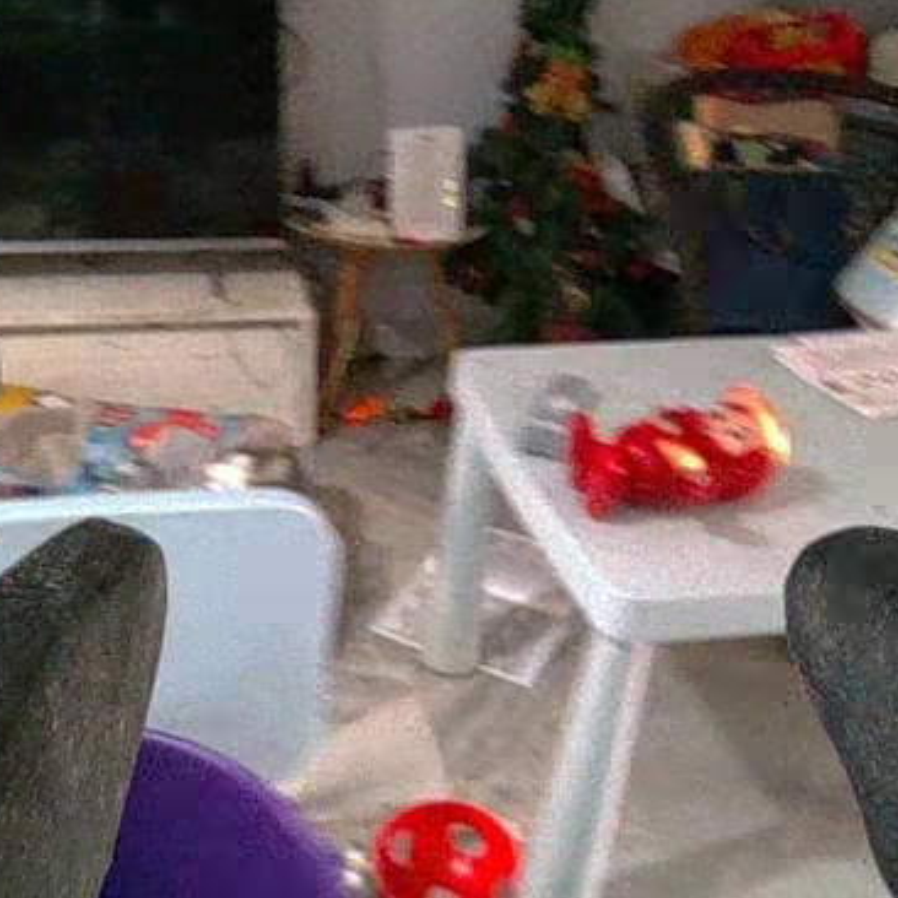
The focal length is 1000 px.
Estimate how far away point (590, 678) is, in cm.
85.5
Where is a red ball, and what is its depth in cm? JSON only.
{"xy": [447, 864], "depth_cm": 106.5}
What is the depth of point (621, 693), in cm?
84.9
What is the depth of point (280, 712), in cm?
61.1
